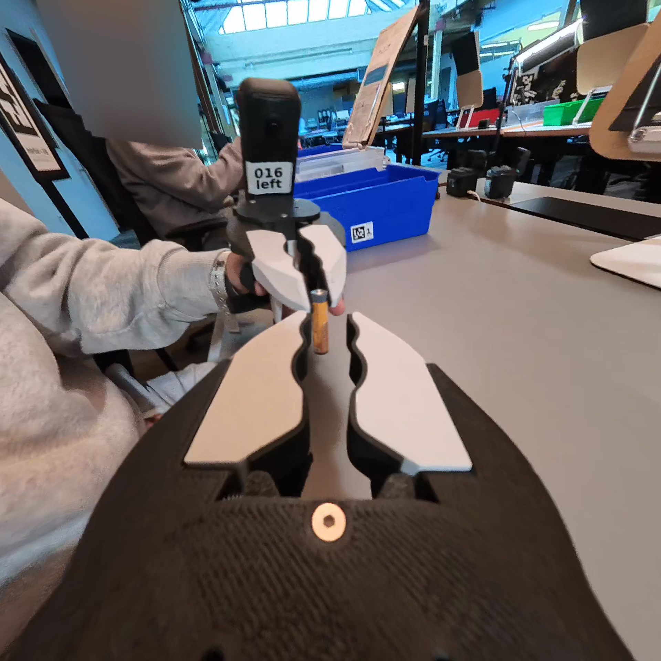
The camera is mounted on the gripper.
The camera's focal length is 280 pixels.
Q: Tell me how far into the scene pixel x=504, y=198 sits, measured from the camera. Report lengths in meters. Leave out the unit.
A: 0.64
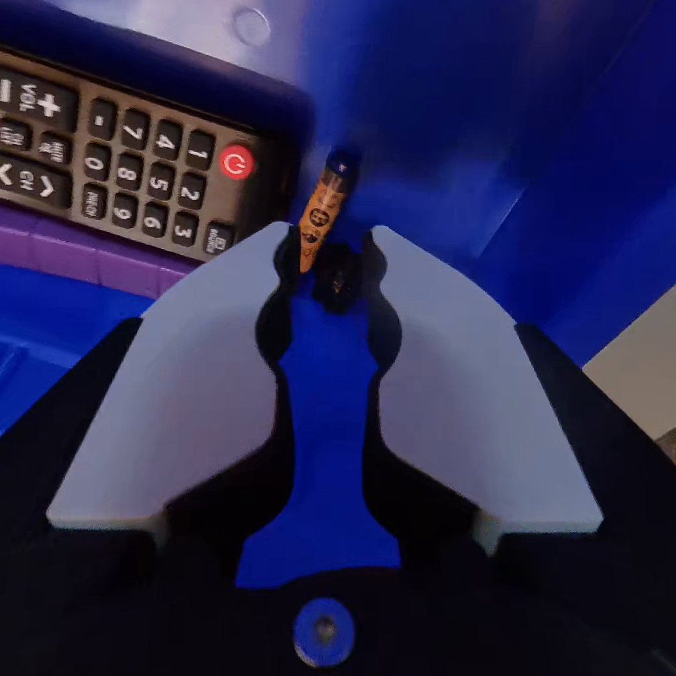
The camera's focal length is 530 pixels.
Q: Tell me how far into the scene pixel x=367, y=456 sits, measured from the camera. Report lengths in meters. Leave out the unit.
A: 0.08
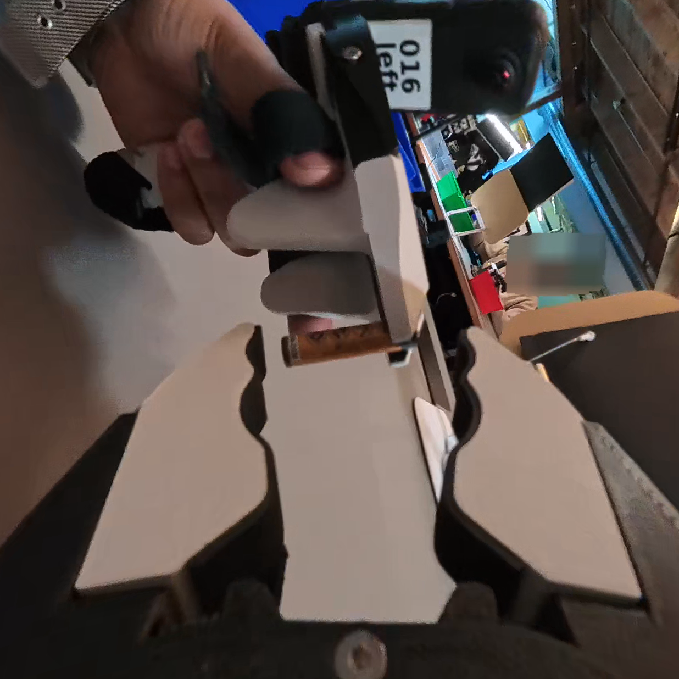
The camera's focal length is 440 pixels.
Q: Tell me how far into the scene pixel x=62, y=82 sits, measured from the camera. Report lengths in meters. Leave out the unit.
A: 0.22
